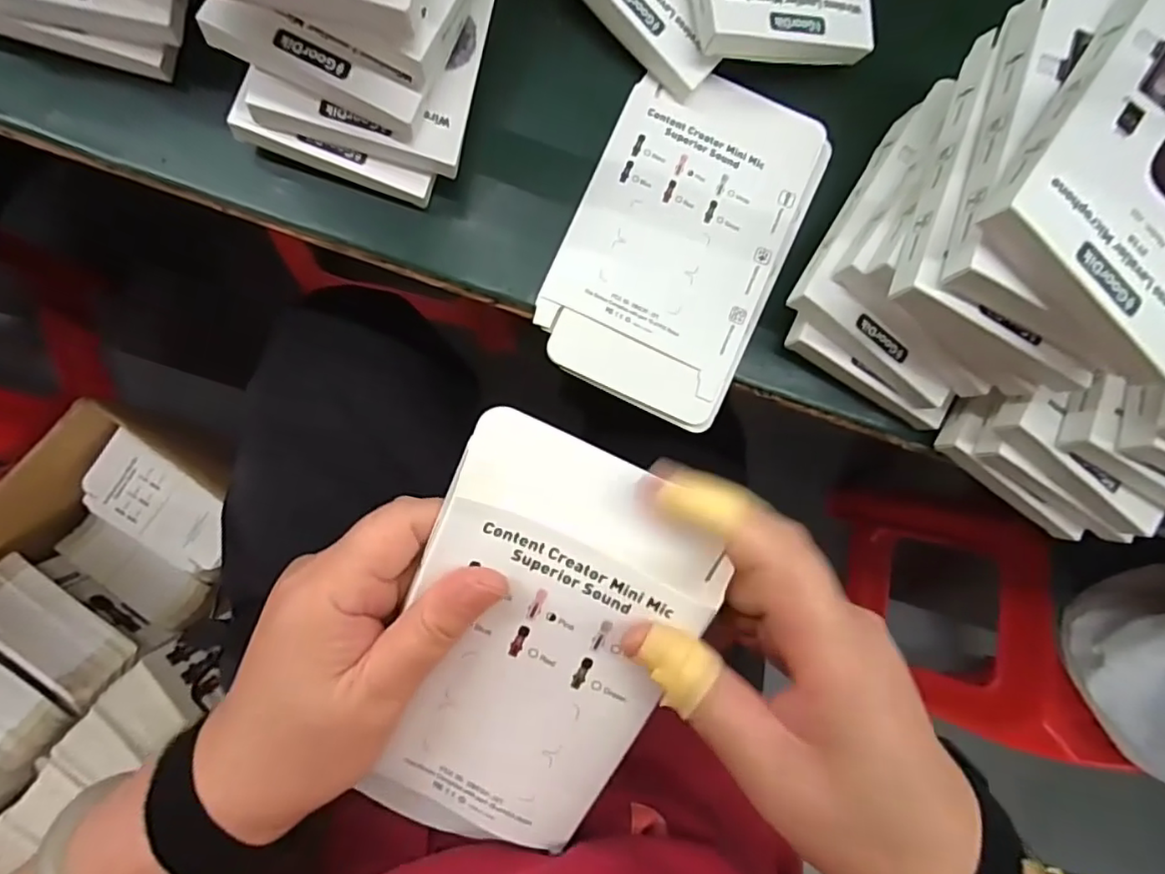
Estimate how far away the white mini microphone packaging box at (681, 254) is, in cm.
34.8
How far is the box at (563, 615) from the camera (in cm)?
23.2
